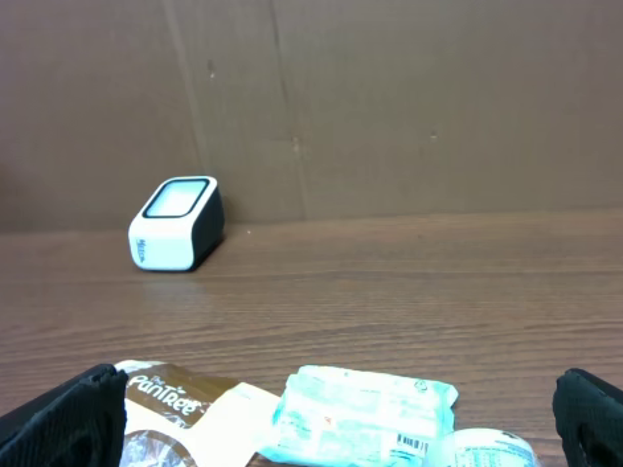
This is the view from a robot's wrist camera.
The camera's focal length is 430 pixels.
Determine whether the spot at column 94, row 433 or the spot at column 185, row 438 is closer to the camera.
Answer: The spot at column 94, row 433.
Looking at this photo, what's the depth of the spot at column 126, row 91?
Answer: 637 millimetres from the camera.
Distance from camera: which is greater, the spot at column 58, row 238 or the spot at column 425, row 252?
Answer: The spot at column 58, row 238 is further.
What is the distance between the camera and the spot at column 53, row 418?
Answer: About 76 millimetres.
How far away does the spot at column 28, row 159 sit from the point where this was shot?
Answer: It's about 727 millimetres away.
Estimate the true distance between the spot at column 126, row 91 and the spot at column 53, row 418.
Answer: I'd say 646 millimetres.
